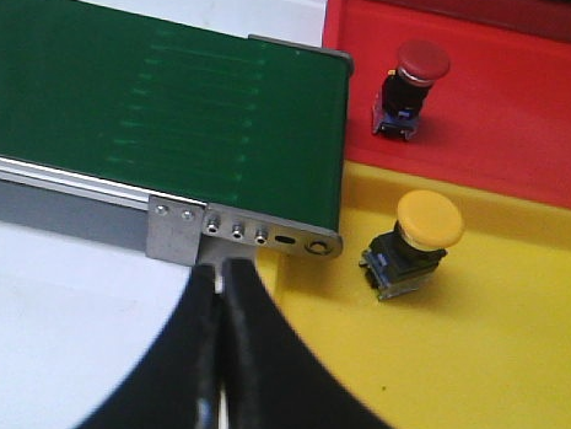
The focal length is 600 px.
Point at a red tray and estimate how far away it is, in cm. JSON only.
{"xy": [518, 122], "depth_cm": 51.0}
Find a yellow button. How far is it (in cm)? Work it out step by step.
Pixel: (427, 216)
Endpoints: (398, 220), (462, 220)
Apparent size = 462 - 398 = 64 px
True size ~ 3.6 cm
Depth = focal length * true size / apparent size = 600 * 3.6 / 64 = 33.8 cm
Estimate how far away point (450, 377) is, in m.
0.364
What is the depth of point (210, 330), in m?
0.089
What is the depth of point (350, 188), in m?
0.429
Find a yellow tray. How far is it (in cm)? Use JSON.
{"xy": [494, 358], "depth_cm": 37.5}
